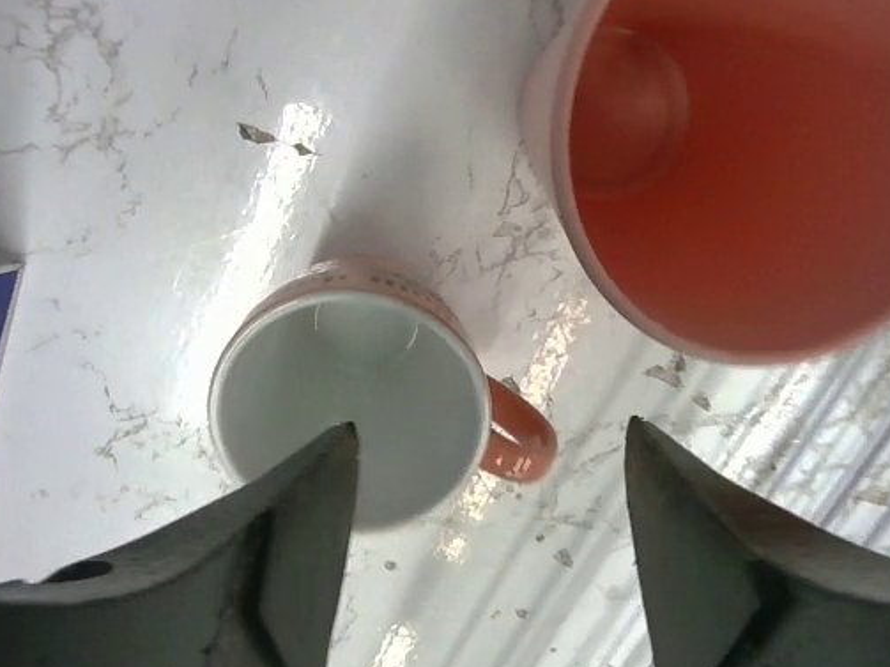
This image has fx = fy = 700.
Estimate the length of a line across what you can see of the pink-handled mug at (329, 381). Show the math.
Physical size ≈ 6.8 cm
Edges: (262, 303), (436, 503)
Apparent size = √((436 − 262)² + (503 − 303)²) = 265 px
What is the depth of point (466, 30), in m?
0.224
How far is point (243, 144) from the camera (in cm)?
22.7
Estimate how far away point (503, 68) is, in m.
0.229
